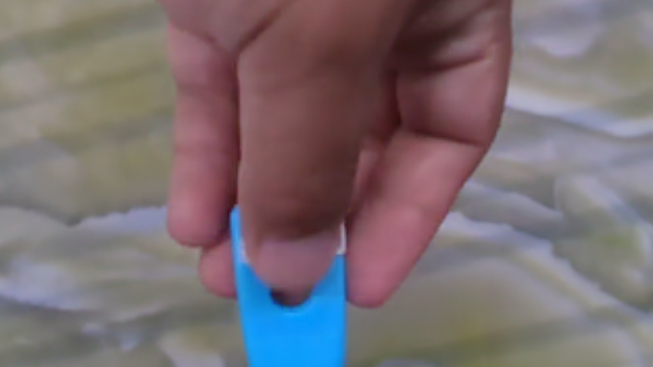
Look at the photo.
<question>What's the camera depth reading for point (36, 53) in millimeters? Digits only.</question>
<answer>372</answer>
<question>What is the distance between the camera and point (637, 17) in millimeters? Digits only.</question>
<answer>367</answer>
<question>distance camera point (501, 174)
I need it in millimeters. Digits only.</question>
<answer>372</answer>
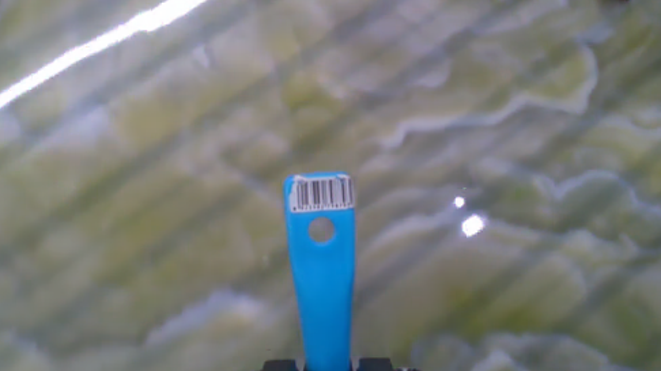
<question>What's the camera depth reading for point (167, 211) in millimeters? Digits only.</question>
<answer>312</answer>
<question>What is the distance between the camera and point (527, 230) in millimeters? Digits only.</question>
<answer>338</answer>
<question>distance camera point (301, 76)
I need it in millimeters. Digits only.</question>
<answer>334</answer>
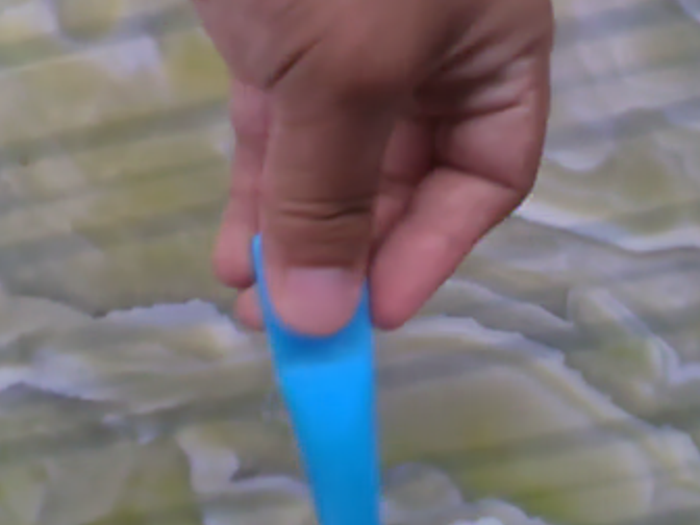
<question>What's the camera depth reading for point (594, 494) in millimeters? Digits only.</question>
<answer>381</answer>
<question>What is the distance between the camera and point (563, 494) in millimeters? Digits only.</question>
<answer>381</answer>
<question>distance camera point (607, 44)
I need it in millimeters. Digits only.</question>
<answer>376</answer>
